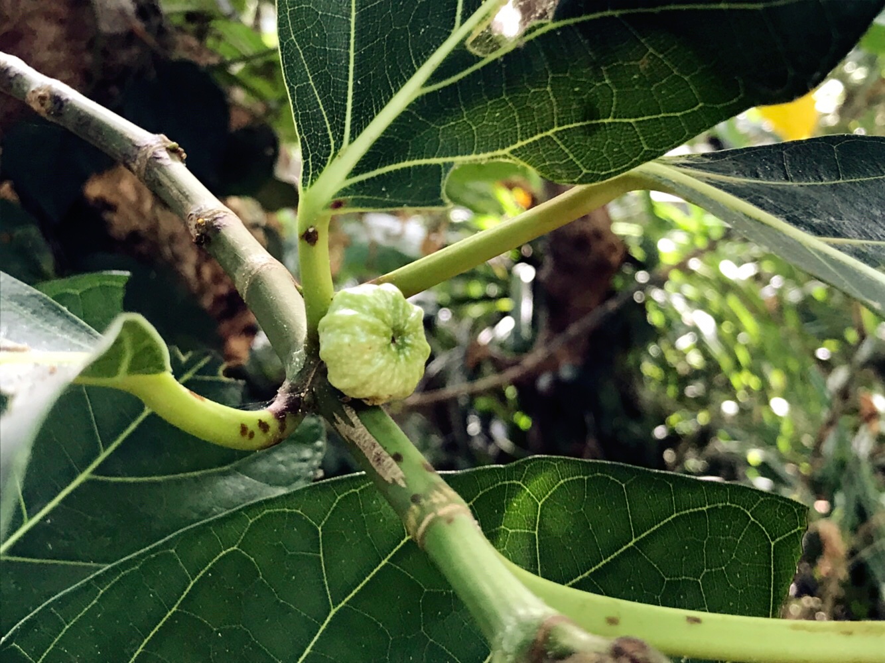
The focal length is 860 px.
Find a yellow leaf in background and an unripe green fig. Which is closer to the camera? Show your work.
Yellow leaf in background: pixel (792, 118), depth ≈ 56.0 cm
Unripe green fig: pixel (373, 343), depth ≈ 17.2 cm
Compare the depths: 17.2 < 56.0
Answer: unripe green fig
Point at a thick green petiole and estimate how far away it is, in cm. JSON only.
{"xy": [506, 236], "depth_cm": 20.1}
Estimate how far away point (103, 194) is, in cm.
35.5
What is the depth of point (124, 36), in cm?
35.3
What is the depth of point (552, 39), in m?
0.173
